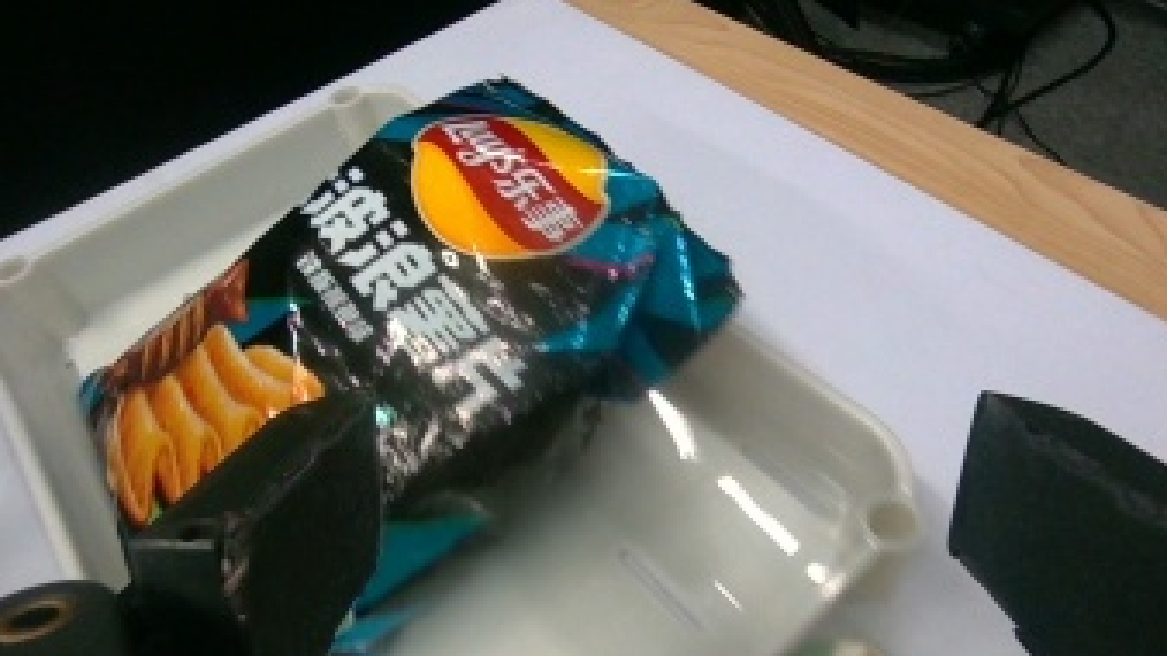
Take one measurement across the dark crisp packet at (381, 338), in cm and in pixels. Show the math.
Actual span: about 17.7 cm
Edges: (120, 498), (647, 176)
Apparent span = sqrt((647 - 120)^2 + (498 - 176)^2) = 618 px
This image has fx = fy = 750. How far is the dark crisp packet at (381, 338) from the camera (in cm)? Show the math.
Depth = focal length * actual span / apparent span = 750 * 17.7 / 618 = 21.5 cm
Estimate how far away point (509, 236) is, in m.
0.210
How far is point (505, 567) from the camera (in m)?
0.243
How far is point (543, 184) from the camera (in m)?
0.216
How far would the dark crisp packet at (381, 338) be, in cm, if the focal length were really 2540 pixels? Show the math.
Depth = focal length * actual span / apparent span = 2540 * 17.7 / 618 = 72.7 cm
